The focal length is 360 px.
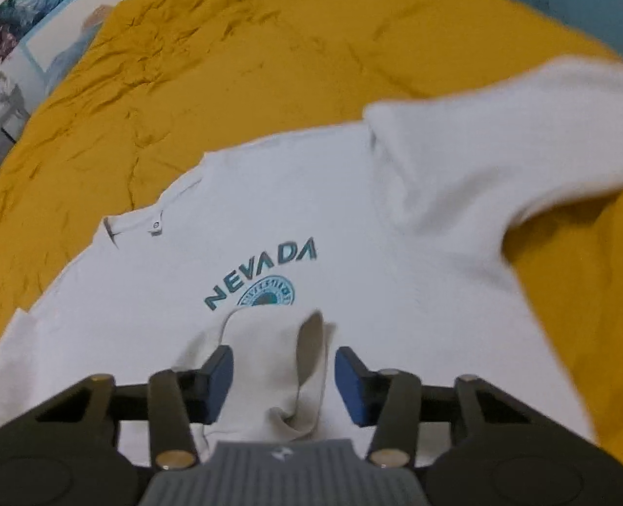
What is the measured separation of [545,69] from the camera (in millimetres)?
268

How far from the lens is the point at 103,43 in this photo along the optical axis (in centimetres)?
106.7

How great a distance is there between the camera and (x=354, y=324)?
0.706ft

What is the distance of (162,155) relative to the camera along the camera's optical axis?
18.47 inches

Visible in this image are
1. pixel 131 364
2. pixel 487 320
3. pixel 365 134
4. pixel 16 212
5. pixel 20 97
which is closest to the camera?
pixel 487 320

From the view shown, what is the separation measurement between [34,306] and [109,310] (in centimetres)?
19.0

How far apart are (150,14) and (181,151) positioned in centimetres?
105.0

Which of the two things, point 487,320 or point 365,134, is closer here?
point 487,320

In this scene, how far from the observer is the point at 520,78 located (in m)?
0.284

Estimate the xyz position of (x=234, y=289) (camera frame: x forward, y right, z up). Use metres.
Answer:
(0.277, -0.059, -0.028)

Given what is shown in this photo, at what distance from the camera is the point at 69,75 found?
41.37 inches

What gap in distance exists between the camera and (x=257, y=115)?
426 millimetres

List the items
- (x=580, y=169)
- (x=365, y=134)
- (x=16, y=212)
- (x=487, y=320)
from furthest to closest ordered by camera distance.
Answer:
(x=16, y=212) → (x=365, y=134) → (x=580, y=169) → (x=487, y=320)

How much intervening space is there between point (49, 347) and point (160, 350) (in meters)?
0.188

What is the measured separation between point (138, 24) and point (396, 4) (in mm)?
1057

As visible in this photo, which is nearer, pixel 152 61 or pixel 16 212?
pixel 16 212

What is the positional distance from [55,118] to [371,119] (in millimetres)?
1170

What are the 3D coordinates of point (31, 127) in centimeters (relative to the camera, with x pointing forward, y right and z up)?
(95.5, -98.3, 46.6)

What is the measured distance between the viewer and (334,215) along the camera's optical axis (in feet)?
0.926

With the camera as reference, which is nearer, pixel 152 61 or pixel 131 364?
pixel 131 364

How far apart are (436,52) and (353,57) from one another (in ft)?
0.367

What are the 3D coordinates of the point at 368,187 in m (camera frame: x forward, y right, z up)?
(0.286, 0.046, 0.052)

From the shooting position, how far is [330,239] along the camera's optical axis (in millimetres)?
269
